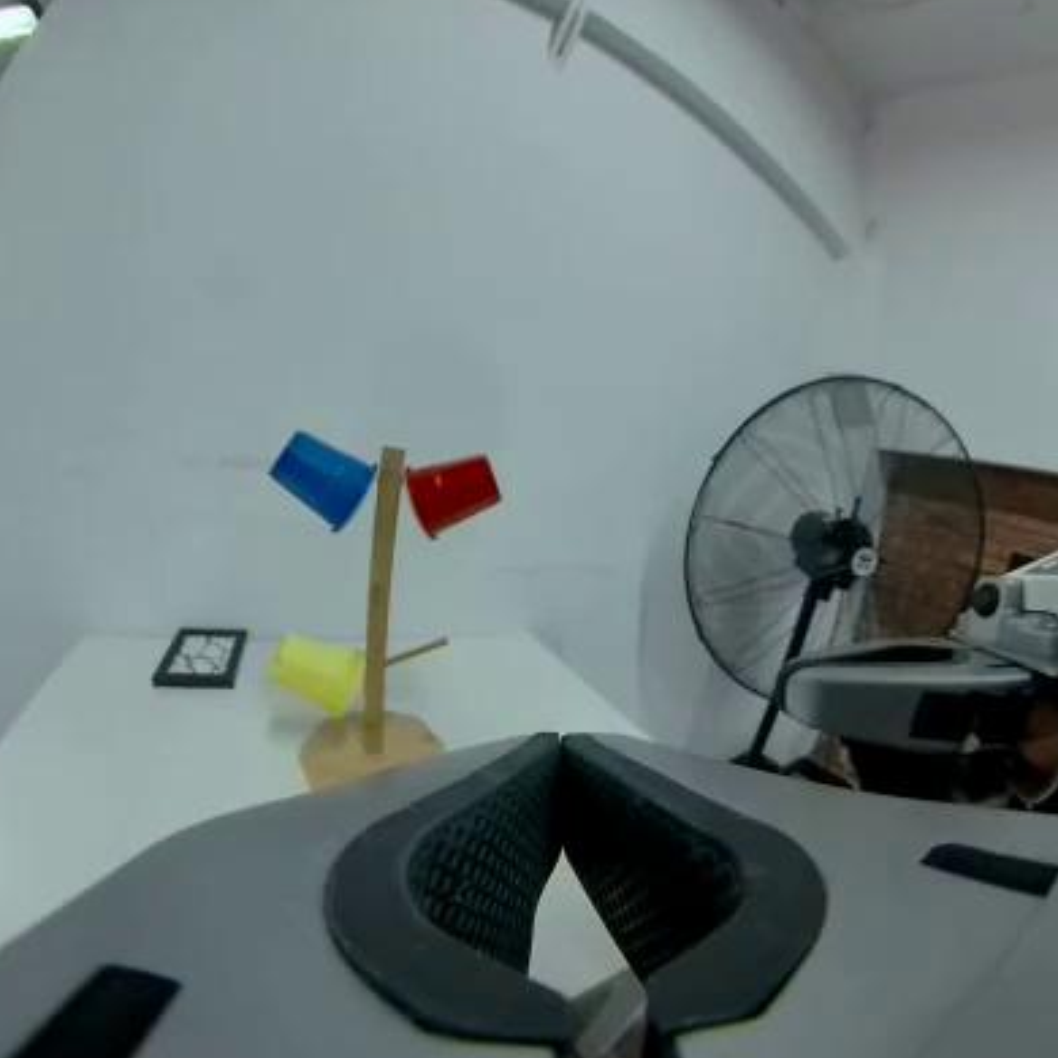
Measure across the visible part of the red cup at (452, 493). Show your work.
True span: about 7.8 cm
Edge pixels: (413, 507), (495, 479)
Span in pixels = sqrt((495 - 413)^2 + (507 - 479)^2) = 87 px
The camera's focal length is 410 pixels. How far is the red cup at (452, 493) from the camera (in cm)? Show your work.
Distance = focal length * true span / span in pixels = 410 * 7.8 / 87 = 36.8 cm
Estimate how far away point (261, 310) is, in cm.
49.0
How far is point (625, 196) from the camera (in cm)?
73.8
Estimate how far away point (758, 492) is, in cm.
85.6
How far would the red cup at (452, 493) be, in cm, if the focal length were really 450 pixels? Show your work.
Distance = focal length * true span / span in pixels = 450 * 7.8 / 87 = 40.3 cm
